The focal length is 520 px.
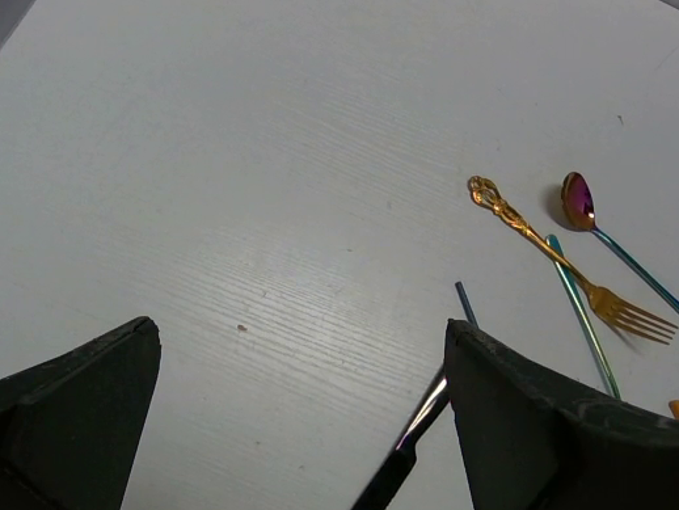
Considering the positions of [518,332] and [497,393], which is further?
[518,332]

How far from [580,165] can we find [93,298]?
0.423m

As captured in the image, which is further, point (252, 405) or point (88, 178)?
point (88, 178)

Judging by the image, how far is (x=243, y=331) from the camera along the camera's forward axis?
0.365 metres

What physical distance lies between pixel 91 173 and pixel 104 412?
312 millimetres

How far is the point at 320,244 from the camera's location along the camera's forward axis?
0.397 m

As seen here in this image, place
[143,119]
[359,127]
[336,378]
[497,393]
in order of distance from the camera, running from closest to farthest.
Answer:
1. [497,393]
2. [336,378]
3. [143,119]
4. [359,127]

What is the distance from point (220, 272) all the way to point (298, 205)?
8.0 cm

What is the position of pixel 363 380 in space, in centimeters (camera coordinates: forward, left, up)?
(37.3, -1.8, -9.2)

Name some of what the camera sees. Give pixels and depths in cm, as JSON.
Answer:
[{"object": "gold fork", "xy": [606, 304], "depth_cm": 43.6}]

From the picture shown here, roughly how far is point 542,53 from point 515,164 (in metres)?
0.129

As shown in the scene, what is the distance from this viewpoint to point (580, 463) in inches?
2.79

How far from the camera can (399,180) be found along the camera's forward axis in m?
0.430

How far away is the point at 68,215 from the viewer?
36.2 cm

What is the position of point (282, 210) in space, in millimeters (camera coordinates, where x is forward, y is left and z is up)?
(399, 44, 34)

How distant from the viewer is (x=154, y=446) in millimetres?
330

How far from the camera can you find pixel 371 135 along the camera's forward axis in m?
0.437

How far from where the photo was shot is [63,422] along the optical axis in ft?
0.302
